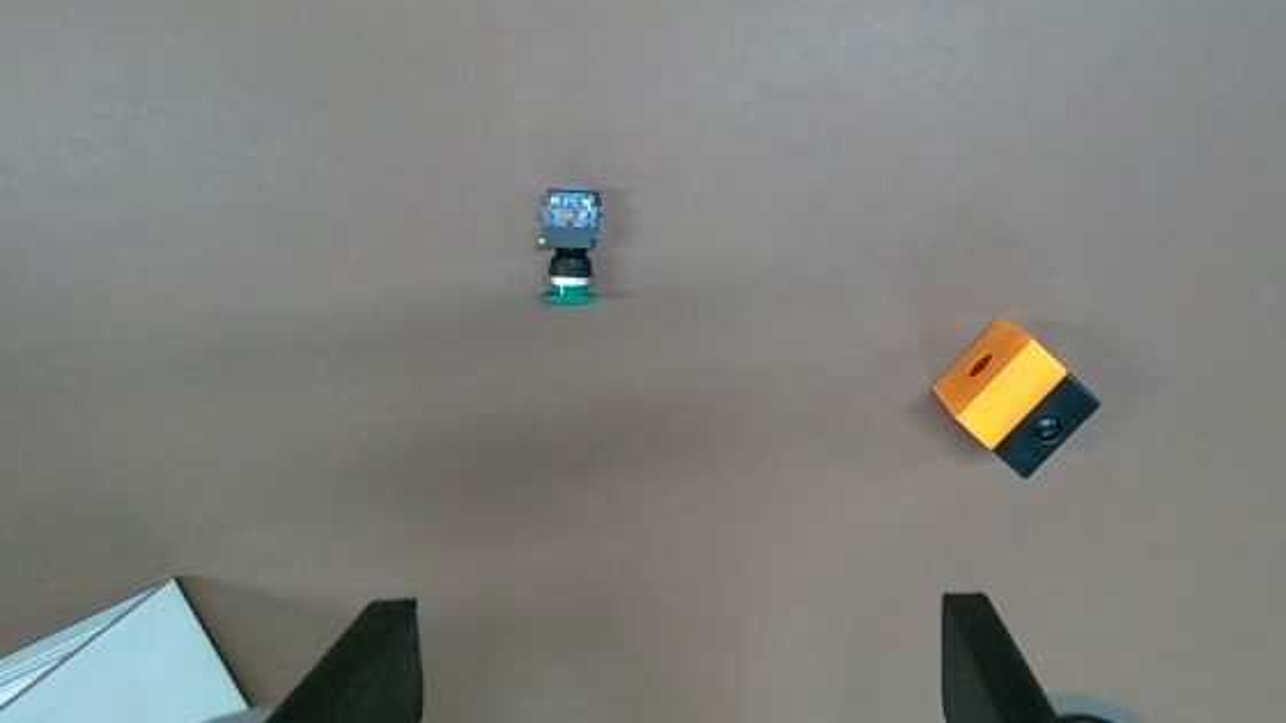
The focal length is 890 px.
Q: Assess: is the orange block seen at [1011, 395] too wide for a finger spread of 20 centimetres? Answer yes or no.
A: no
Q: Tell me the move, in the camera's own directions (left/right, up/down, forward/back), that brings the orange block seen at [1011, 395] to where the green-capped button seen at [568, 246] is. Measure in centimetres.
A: 29.2 left, 9.8 up, 3.6 forward
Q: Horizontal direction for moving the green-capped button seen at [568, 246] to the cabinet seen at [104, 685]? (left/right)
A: left
